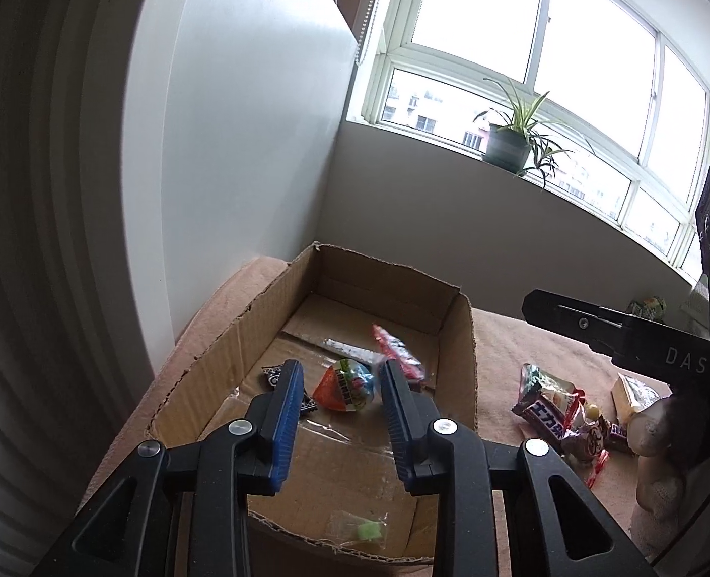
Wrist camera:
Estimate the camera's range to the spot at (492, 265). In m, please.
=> 0.802
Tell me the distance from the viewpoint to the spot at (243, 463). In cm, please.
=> 6.8
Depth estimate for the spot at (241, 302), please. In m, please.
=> 0.296
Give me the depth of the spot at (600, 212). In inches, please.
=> 53.1
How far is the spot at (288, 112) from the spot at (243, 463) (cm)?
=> 38.3
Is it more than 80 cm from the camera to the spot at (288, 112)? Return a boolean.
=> False
